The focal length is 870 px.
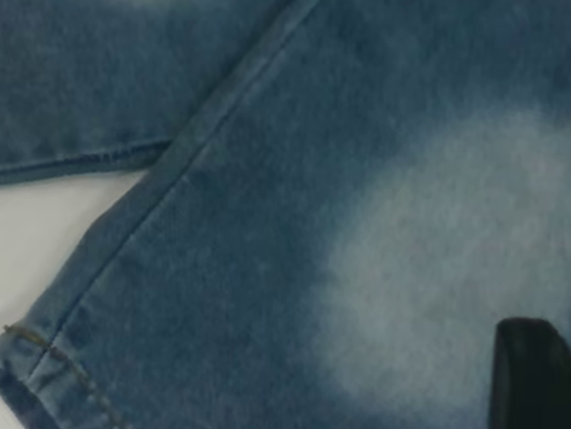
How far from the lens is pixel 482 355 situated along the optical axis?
0.352 meters

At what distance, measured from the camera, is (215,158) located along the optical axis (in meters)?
0.358

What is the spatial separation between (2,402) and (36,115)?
113 millimetres

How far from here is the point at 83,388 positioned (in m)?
0.331

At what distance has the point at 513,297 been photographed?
35.9cm

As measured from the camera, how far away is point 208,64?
37.2 centimetres

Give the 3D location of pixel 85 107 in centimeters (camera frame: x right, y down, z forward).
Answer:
(-8.2, -4.4, 36.1)

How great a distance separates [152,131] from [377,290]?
0.113m

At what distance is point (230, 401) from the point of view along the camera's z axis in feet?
1.103

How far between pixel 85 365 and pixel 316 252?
0.322 ft

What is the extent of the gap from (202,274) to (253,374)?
0.143 feet

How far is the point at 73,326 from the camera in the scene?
13.22 inches

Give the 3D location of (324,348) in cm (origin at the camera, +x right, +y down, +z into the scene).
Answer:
(1.6, 5.3, 34.6)

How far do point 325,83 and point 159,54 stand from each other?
7.1 cm

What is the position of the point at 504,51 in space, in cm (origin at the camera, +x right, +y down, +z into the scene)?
(9.9, -7.3, 38.6)

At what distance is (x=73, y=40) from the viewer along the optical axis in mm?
368

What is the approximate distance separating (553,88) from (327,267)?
0.438 ft

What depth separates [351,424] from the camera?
340 mm
